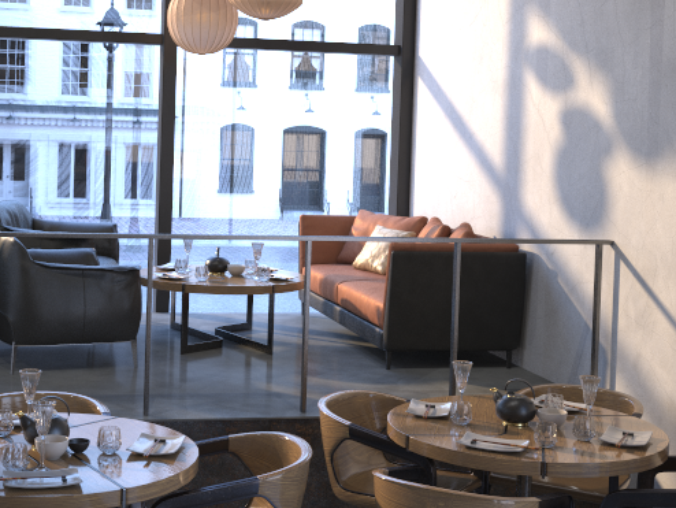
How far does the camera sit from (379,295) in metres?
7.36

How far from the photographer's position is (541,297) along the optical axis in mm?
7104

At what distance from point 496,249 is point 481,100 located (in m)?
1.27

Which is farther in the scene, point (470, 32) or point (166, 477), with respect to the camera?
point (470, 32)

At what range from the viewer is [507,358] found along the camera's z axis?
730cm

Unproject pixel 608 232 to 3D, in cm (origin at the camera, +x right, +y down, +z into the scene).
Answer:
(138, -12, 634)

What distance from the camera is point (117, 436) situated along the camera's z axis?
4244mm

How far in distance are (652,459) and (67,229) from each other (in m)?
4.99

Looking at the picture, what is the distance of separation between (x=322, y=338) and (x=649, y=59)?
3.05m

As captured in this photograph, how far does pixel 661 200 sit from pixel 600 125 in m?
0.72

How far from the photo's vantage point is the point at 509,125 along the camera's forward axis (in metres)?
7.51

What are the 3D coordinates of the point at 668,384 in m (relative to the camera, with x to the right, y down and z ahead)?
(1.53, 0.60, 5.81)

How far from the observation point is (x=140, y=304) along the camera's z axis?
22.3 feet

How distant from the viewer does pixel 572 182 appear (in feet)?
22.0

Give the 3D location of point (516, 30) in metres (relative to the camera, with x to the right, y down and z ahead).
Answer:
(1.09, -1.36, 7.41)

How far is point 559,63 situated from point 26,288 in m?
3.20

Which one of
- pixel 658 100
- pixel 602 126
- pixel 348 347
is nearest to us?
pixel 658 100

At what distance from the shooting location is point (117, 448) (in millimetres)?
4245

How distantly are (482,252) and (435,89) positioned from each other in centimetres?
204

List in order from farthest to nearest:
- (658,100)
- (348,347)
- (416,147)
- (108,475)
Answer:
(416,147)
(348,347)
(658,100)
(108,475)

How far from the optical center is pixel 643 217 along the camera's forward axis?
601 centimetres

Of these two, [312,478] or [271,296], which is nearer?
[312,478]
